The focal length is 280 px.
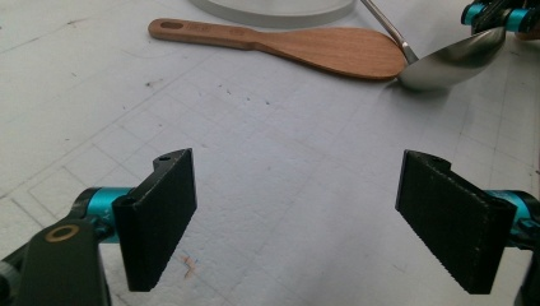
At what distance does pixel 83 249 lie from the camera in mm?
56

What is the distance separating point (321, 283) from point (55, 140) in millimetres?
174

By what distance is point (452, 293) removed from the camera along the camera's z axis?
13.1 cm

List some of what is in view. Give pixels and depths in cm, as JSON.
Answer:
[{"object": "steel ladle", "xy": [446, 63], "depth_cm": 19.3}, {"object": "wooden rice paddle", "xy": [305, 49], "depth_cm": 23.8}]

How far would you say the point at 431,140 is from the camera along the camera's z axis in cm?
19.2

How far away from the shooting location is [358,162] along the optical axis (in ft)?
0.57

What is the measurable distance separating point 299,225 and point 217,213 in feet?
0.14

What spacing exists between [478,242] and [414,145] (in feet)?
0.44

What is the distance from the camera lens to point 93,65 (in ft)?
0.70

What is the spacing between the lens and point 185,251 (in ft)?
0.44

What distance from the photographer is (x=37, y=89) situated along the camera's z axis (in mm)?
193

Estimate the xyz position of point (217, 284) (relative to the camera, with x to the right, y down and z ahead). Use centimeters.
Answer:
(-2.4, 6.0, 12.6)

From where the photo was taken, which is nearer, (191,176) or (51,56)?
(191,176)

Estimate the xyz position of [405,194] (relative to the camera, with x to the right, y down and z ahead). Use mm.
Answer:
(48, 15, 98)

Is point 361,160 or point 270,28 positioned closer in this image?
point 361,160

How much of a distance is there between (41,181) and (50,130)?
0.127 feet

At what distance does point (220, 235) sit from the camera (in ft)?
0.46

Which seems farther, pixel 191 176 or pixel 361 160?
pixel 361 160
